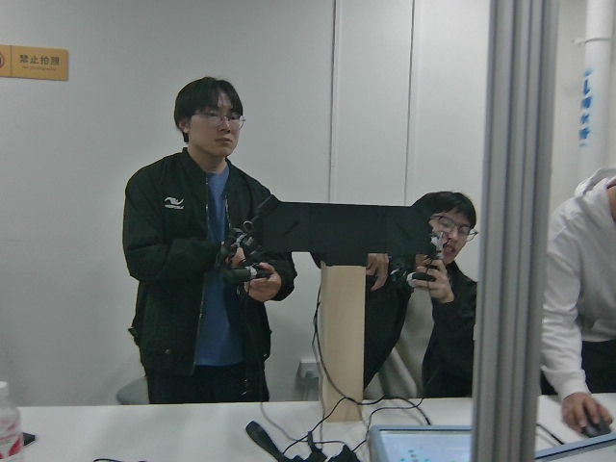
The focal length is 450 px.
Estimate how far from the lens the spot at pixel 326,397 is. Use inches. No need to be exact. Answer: ~40 in
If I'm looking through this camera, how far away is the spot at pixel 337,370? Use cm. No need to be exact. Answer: ~102 cm
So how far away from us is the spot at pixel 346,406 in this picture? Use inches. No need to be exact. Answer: ~41 in
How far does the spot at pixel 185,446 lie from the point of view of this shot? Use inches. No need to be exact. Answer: ~37 in
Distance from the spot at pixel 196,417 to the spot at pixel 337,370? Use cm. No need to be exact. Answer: ~35 cm
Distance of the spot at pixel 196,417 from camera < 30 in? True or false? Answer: False
